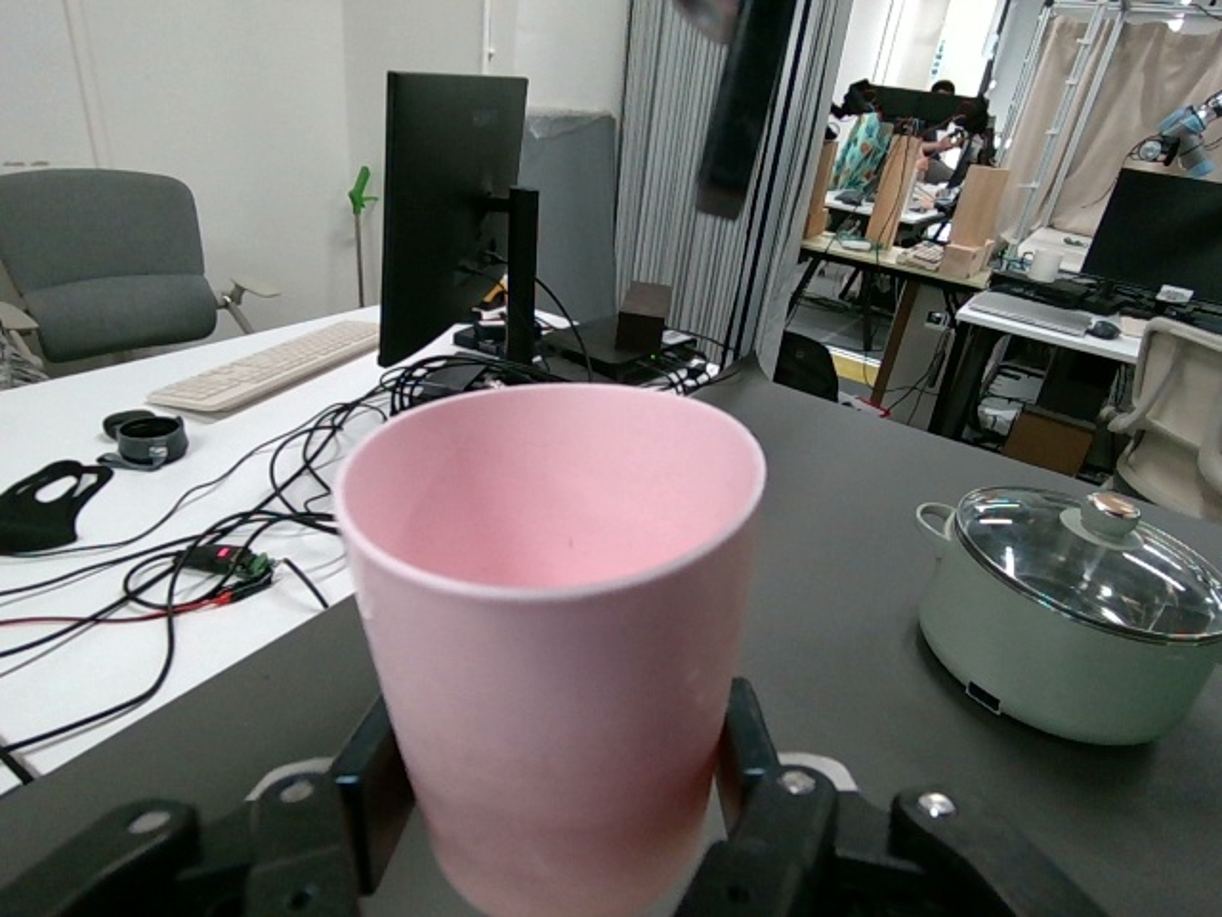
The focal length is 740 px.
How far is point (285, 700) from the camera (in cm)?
59.7
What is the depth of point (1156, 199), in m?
2.13
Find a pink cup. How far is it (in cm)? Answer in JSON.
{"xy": [548, 539], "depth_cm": 15.9}
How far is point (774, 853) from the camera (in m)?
0.09
